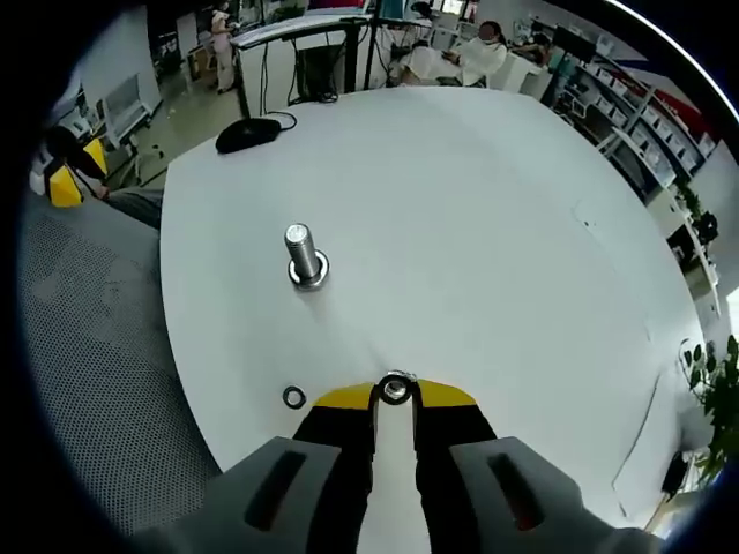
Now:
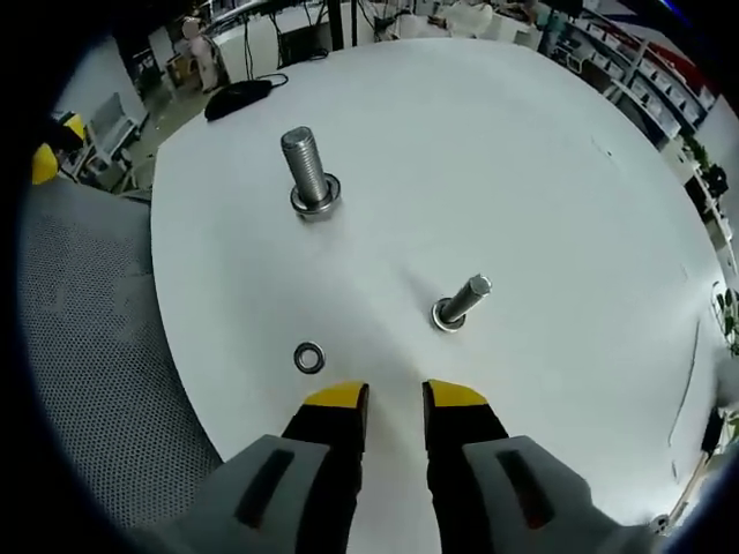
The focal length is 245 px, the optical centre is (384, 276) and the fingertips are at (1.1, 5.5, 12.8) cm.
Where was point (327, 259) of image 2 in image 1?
[314, 327]
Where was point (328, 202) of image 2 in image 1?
[319, 279]
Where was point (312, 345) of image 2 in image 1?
[296, 388]
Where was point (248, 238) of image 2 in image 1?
[250, 293]
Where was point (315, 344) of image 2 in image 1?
[299, 388]
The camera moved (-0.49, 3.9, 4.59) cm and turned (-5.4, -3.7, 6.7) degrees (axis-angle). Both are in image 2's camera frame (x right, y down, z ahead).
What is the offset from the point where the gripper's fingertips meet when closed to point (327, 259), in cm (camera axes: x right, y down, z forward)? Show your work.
Same point in image 1: (314, 327)
Lens distortion: too large to triangulate
Estimated depth ≈ 15.7 cm
Right of the camera = (x - centre x) · depth / focal length = (327 - 384) · 15.7 / 245 = -3.7 cm
Down from the camera = (y - centre y) · depth / focal length = (259 - 276) · 15.7 / 245 = -1.1 cm
Offset = (right, down, depth) - fingertips = (-3.7, -1.1, 15.7) - (1.1, 5.5, 12.8) = (-4.8, -6.6, 2.9) cm
Between the fingers? no
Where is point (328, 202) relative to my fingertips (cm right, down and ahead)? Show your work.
Same point in image 1: (319, 279)
Lens distortion: too large to triangulate
Estimated depth ≈ 15.4 cm
Right of the camera ≈ -3.7 cm
Down from the camera ≈ -4.9 cm
Offset = (right, down, depth) - fingertips = (-3.7, -4.9, 15.4) - (1.1, 5.5, 12.8) = (-4.8, -10.4, 2.6) cm
Between the fingers? no
